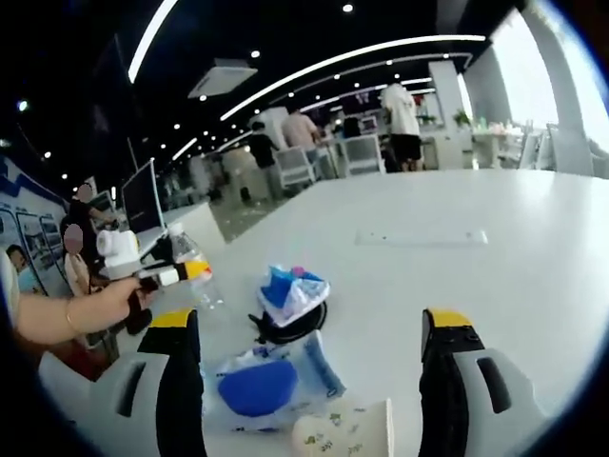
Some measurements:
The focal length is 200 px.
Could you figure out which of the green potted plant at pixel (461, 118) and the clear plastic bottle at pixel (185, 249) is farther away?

green potted plant

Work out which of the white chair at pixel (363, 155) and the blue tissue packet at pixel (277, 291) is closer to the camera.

blue tissue packet

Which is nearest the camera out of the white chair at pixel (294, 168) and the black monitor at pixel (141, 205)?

black monitor

